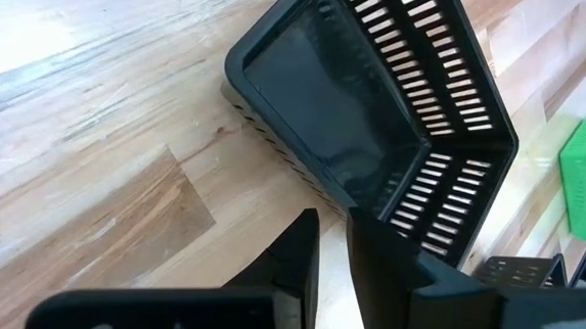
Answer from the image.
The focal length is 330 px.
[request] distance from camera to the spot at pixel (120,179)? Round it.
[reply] It's roughly 13 centimetres from the lens.
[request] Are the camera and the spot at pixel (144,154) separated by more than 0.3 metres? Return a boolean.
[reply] False
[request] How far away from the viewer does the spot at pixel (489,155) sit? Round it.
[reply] Approximately 20 centimetres.
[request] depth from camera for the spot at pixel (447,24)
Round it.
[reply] About 16 centimetres from the camera.
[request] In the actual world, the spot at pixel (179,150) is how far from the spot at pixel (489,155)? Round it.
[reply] About 18 centimetres, straight-line.
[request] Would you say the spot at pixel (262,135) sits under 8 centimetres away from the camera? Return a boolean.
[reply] False
